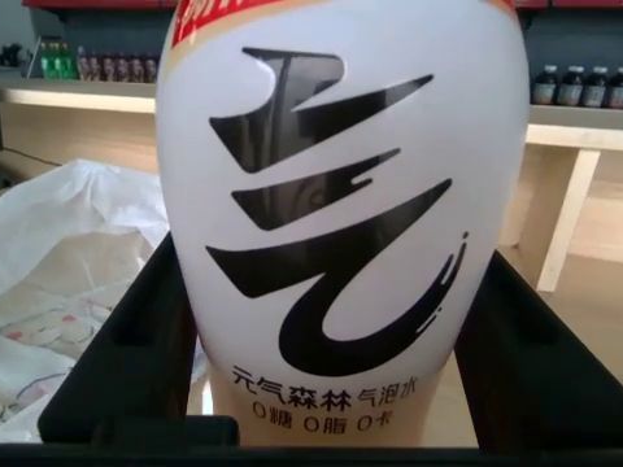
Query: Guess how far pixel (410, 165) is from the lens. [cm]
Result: 6.4 cm.
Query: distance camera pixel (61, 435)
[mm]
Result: 62 mm.
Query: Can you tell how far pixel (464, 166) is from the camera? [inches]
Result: 2.7 in.
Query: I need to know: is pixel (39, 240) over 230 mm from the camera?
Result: Yes.
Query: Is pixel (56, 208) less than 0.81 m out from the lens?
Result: Yes.
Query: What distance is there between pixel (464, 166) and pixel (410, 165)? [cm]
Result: 0.9 cm.
